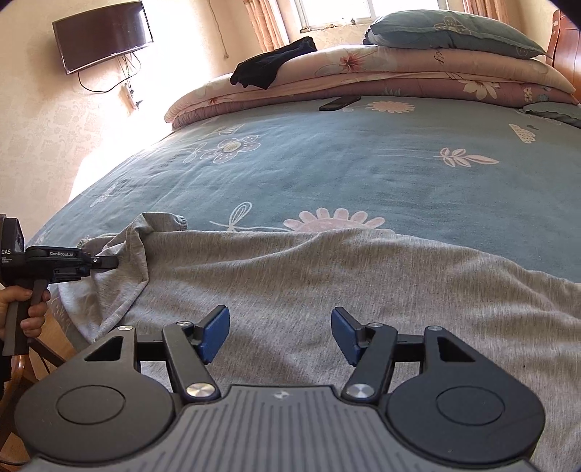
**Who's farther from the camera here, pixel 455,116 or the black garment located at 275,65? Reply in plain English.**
Probably the black garment located at 275,65.

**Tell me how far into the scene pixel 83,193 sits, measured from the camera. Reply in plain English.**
Depth: 0.855 metres.

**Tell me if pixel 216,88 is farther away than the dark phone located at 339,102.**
Yes.

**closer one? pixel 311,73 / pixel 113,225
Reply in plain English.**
It looks like pixel 113,225 is nearer.

